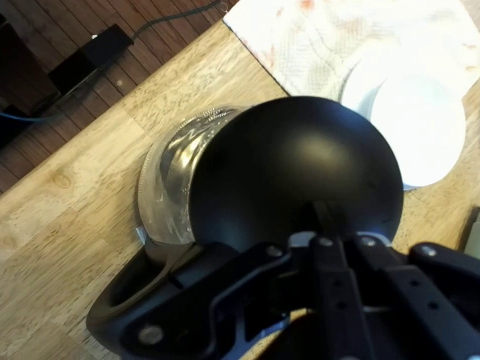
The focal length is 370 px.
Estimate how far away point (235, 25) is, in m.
0.388
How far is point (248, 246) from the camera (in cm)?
18.0
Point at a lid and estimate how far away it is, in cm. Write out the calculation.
Position in the image: (416, 119)
Endpoints: (397, 75), (447, 172)
Apparent size = √((447 − 397)² + (172 − 75)²) = 109 px
Real size ≈ 13.2 cm
Distance from the camera = focal length × real size / apparent size = 370 × 13.2 / 109 = 44.8 cm
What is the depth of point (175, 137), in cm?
32.3
